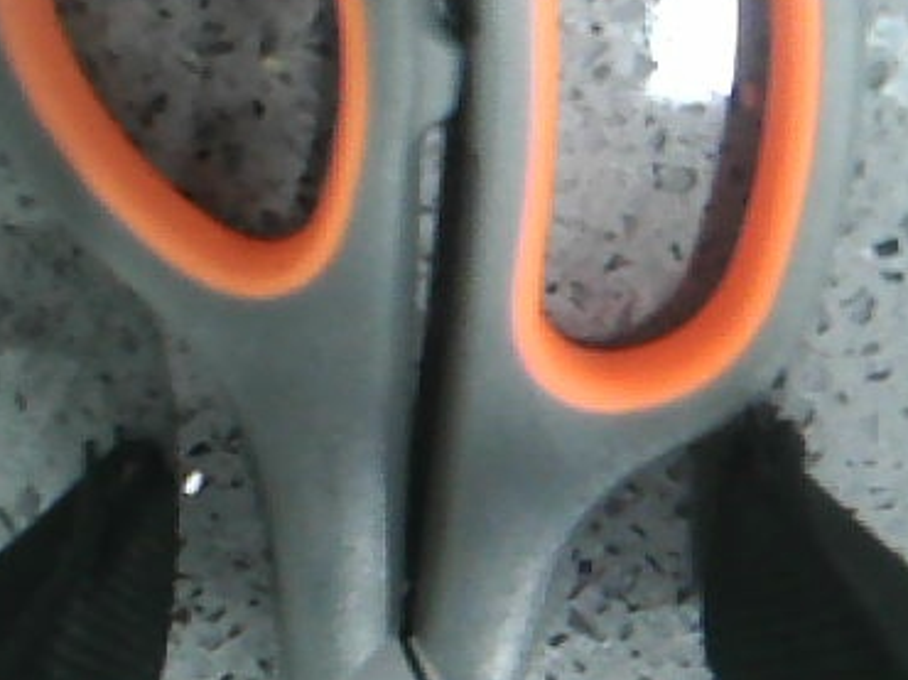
Would the jaws have to travel up or down in the wrist-cam image to be aimed directly at the scissors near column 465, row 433? Reply in plain English.
Up, in the camera frame.
In this picture, how far from the camera is the scissors, in cm? A rough figure will do. Reply in plain English.
11 cm, roughly.
